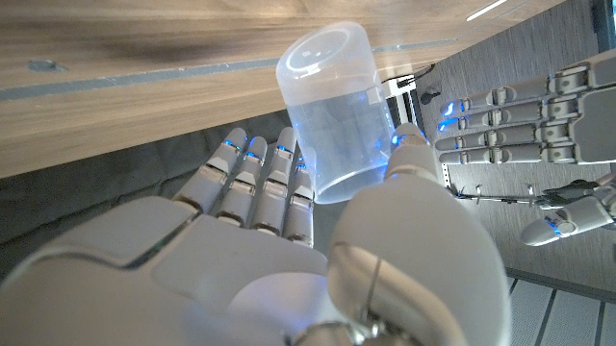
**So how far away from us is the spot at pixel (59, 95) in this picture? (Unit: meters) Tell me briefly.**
About 0.17 m from the camera.

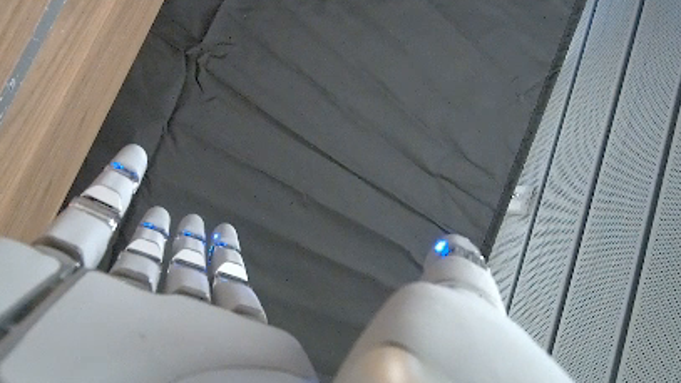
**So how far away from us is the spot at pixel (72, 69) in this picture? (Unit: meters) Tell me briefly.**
About 0.28 m from the camera.

